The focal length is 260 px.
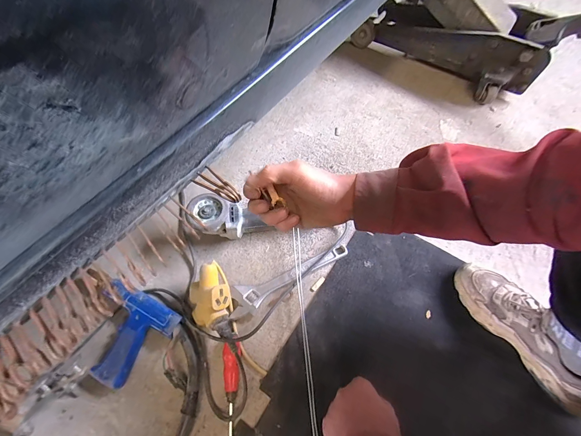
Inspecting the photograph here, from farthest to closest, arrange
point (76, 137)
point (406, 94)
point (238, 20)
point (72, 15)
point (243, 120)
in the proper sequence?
1. point (406, 94)
2. point (243, 120)
3. point (238, 20)
4. point (76, 137)
5. point (72, 15)

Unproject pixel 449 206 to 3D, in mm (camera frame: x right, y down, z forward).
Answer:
(151, -11, 249)

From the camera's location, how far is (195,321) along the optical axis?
504 mm

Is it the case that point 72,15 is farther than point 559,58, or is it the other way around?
point 559,58

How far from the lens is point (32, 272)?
0.591 ft

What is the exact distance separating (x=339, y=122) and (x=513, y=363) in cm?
68.9

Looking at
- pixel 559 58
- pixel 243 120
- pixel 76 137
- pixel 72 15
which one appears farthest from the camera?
pixel 559 58

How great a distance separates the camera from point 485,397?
45.3 centimetres

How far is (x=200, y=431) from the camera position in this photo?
0.452 meters

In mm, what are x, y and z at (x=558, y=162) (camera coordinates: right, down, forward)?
(219, -45, 214)

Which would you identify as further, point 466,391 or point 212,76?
point 466,391

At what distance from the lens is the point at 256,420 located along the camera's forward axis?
0.451m

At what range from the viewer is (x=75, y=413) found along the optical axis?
474 millimetres

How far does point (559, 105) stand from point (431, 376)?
956 millimetres

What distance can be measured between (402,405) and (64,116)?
58.8 centimetres

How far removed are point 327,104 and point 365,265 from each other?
1.714ft

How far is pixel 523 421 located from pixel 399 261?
31.6 cm

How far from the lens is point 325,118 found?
2.619 feet

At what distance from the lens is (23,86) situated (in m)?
0.112

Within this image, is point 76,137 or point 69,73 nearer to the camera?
point 69,73

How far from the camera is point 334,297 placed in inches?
21.69

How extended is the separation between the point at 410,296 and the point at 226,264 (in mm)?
401

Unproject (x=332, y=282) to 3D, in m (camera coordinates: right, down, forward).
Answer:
(0.091, 0.139, 0.568)
